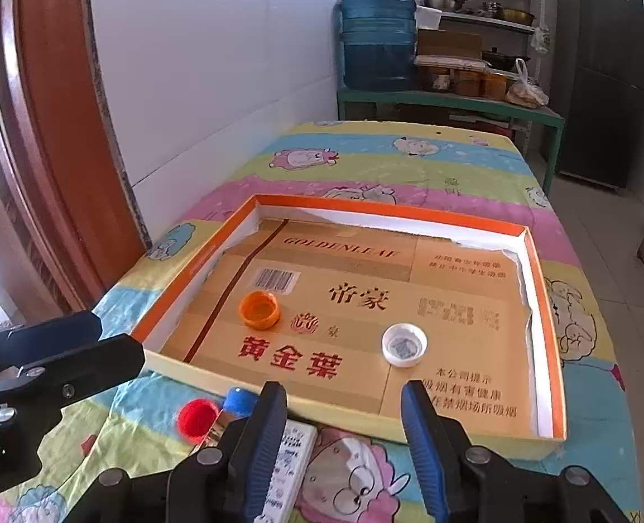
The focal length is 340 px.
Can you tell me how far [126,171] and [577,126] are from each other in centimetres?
227.5

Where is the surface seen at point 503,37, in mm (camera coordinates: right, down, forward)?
(1177, -1579, 1724)

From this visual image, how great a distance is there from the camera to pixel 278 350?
0.244 m

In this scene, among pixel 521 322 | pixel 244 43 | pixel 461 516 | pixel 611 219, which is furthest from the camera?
pixel 611 219

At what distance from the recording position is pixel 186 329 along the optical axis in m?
0.268

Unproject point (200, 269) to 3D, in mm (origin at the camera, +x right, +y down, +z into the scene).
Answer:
(-113, 6, 307)

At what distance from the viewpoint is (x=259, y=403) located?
103 mm

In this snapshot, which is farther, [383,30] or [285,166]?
[383,30]

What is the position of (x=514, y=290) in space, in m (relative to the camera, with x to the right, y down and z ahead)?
(0.169, 0.022, 0.268)

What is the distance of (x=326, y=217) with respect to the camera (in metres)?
0.375

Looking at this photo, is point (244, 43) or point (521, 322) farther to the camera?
point (244, 43)

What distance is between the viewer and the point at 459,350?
22.7 centimetres

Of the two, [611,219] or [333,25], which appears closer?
[333,25]

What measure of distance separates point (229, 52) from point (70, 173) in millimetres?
349

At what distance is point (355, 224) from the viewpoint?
36.7cm

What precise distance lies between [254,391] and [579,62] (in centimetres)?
228.6

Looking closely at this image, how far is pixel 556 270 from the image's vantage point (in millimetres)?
295

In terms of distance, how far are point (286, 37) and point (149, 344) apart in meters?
0.731

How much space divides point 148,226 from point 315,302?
259 mm

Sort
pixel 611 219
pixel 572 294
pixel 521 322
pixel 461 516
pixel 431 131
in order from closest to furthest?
pixel 461 516, pixel 521 322, pixel 572 294, pixel 431 131, pixel 611 219

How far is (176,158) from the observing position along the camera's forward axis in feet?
1.400

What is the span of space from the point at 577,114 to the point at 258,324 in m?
2.238

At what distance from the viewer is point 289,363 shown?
0.234 metres
